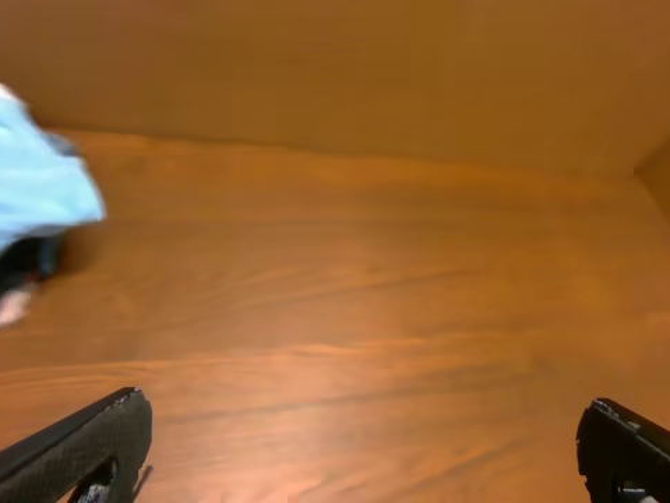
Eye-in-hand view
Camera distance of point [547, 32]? about 68.7 cm
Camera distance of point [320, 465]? about 53.7 cm
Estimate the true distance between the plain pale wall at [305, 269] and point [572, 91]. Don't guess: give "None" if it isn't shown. None
